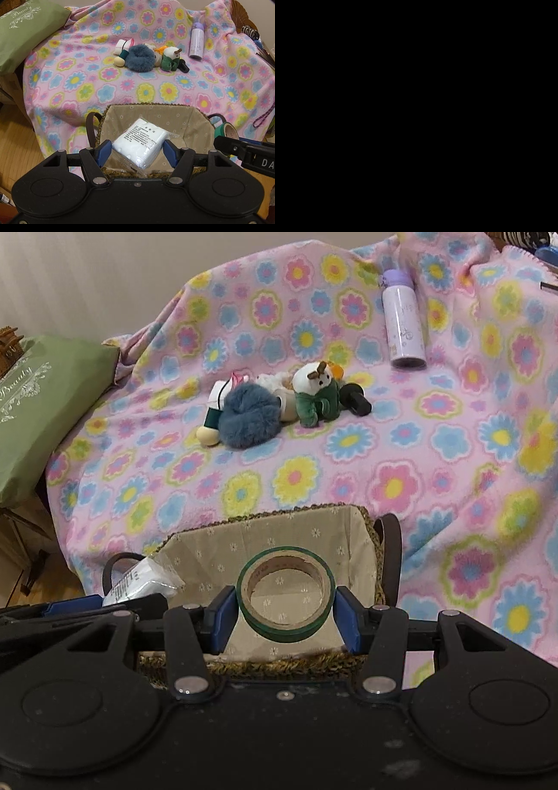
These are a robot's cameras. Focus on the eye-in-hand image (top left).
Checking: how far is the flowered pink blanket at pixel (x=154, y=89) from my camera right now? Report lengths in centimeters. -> The range from the camera to the flowered pink blanket at pixel (x=154, y=89) is 33.7 cm.
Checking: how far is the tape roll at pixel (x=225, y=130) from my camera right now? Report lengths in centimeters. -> The range from the camera to the tape roll at pixel (x=225, y=130) is 14.5 cm.
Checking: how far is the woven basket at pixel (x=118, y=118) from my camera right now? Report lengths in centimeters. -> The range from the camera to the woven basket at pixel (x=118, y=118) is 30.9 cm.
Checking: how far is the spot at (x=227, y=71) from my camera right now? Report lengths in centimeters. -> The range from the camera to the spot at (x=227, y=71) is 40.8 cm.
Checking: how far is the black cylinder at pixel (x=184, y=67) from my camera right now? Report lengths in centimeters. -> The range from the camera to the black cylinder at pixel (x=184, y=67) is 41.4 cm.
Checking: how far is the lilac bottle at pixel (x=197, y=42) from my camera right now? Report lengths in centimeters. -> The range from the camera to the lilac bottle at pixel (x=197, y=42) is 47.6 cm.
